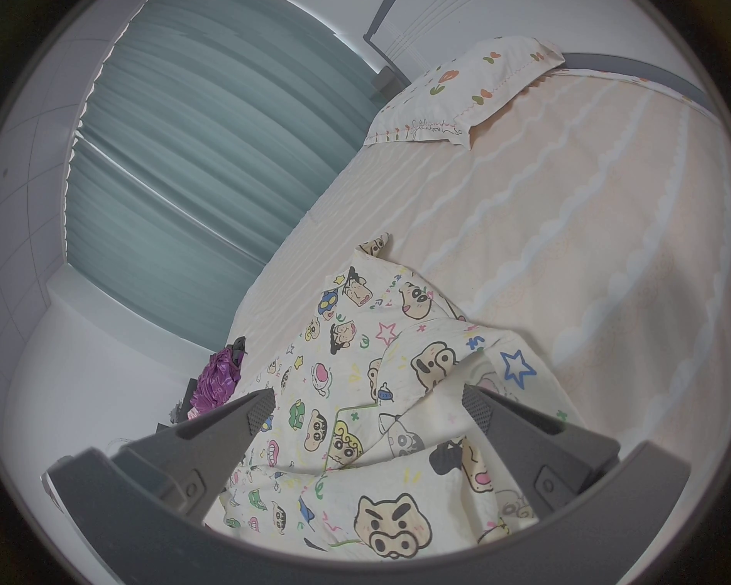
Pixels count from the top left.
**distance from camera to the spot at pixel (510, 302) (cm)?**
Depth: 13.8 centimetres.

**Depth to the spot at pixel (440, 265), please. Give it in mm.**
Maybe 209 millimetres.

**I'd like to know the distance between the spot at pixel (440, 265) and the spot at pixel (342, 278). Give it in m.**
I'd say 0.180 metres.

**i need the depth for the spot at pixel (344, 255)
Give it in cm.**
40.0 centimetres from the camera.

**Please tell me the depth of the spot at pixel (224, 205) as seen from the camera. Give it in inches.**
Around 48.4 inches.

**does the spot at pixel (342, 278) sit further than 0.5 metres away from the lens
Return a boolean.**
False

